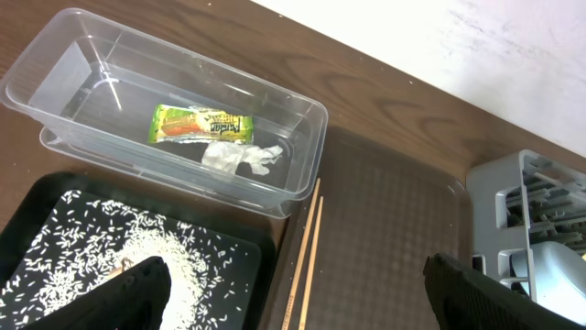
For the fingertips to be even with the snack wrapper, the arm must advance 0.32 meters.
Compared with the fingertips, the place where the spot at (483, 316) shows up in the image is lower.
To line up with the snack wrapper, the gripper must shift left.
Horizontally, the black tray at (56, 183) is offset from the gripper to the left.
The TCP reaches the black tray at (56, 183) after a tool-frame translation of 0.28 meters left, 0.10 meters down and 0.23 meters forward.
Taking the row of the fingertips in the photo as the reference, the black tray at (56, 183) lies above it.
